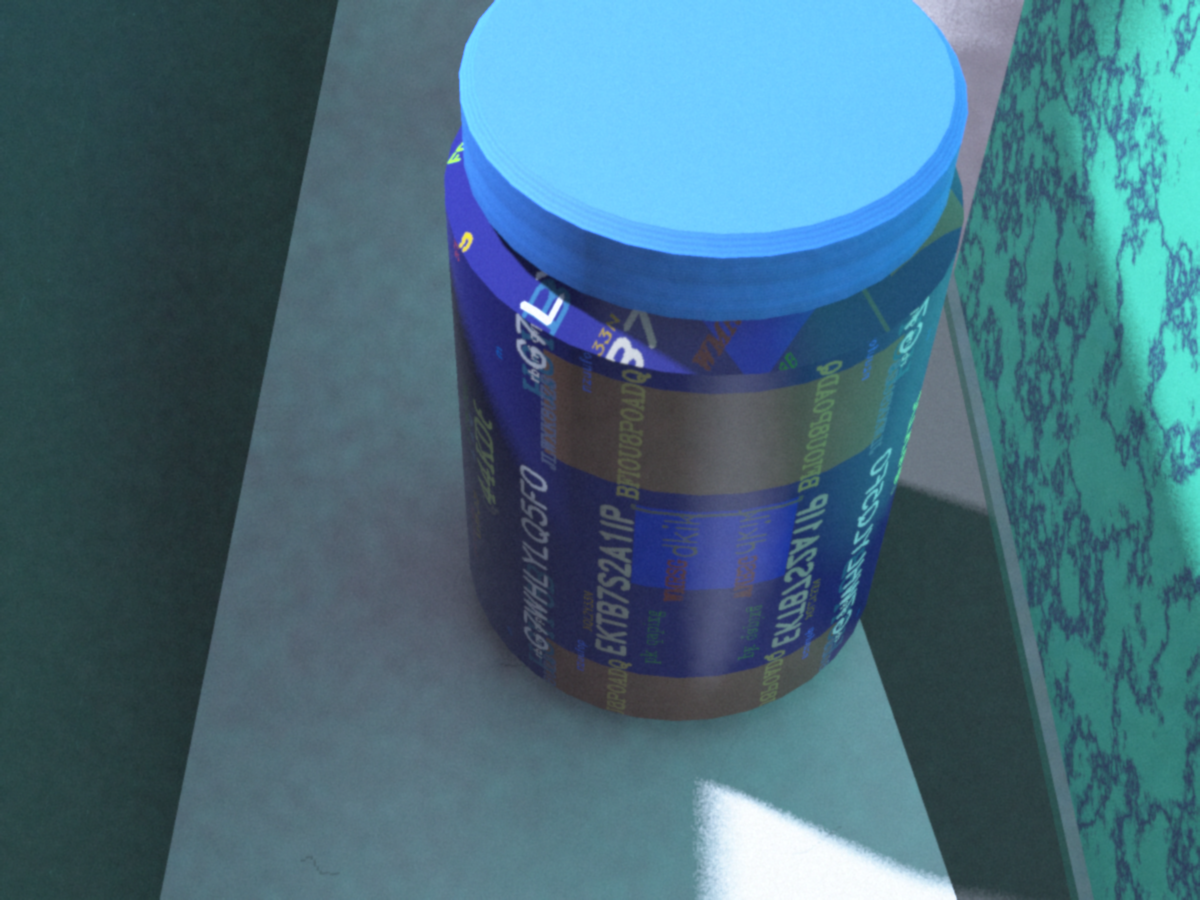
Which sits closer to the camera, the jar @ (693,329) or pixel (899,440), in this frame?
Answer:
The jar @ (693,329).
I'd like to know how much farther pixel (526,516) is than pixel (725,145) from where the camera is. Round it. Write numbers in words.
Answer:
Four centimetres.
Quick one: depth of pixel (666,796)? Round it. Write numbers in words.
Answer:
Twenty-eight centimetres.
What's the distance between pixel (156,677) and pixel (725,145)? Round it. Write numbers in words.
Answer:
Twelve centimetres.
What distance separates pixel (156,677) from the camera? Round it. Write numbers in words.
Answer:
Twenty-six centimetres.
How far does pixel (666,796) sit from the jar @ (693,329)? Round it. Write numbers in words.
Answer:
Ten centimetres.
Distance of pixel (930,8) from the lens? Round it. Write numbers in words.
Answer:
One hundred seventy centimetres.
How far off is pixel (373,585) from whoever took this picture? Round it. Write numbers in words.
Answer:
Thirty centimetres.
